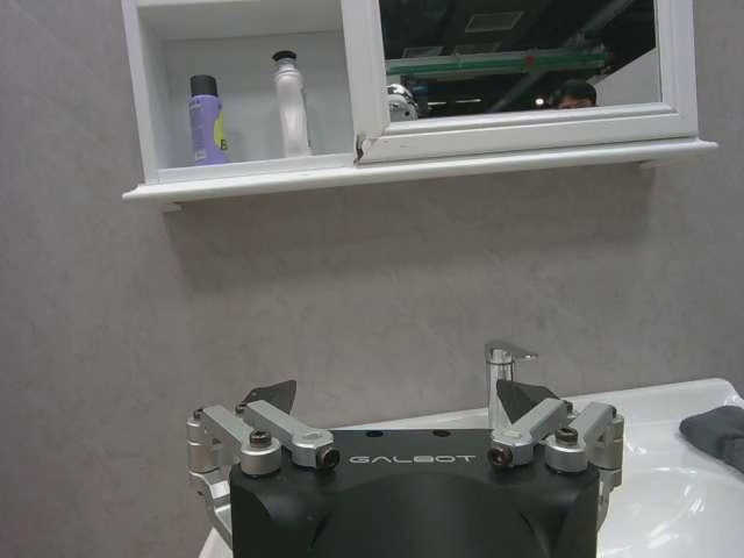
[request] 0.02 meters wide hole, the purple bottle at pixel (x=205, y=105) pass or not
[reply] no
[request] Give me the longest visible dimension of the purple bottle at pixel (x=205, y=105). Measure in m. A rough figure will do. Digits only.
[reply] 0.12
